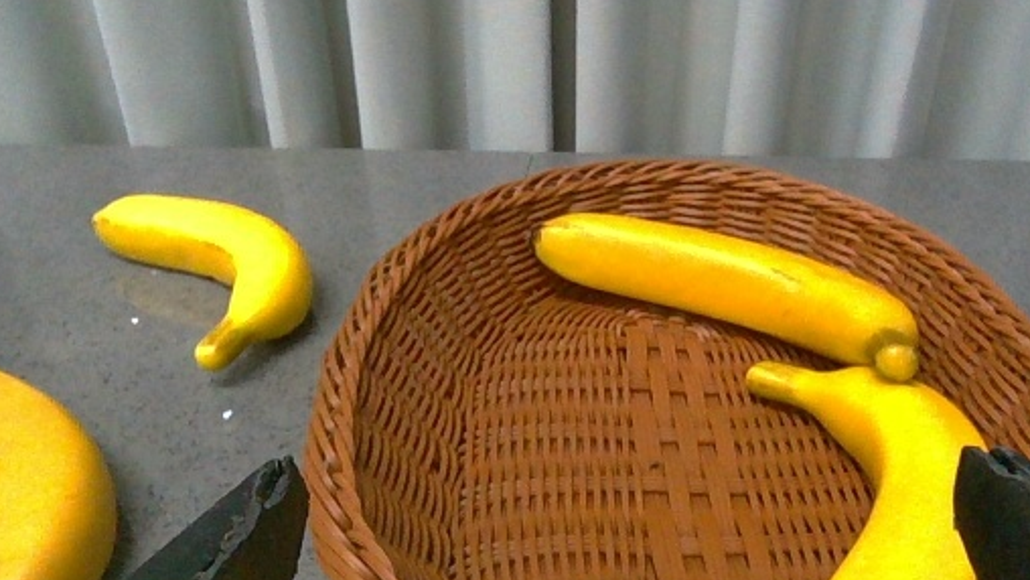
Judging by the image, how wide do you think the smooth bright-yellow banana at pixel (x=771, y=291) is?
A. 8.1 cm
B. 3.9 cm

B.

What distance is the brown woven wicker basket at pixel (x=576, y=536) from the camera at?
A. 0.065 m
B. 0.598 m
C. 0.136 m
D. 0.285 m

D.

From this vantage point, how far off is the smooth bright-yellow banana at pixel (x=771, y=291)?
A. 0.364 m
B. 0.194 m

A.

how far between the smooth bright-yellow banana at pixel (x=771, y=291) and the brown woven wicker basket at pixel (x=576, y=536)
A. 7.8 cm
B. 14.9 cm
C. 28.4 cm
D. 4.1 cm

B.

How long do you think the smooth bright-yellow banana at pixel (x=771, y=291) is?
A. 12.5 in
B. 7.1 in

B.

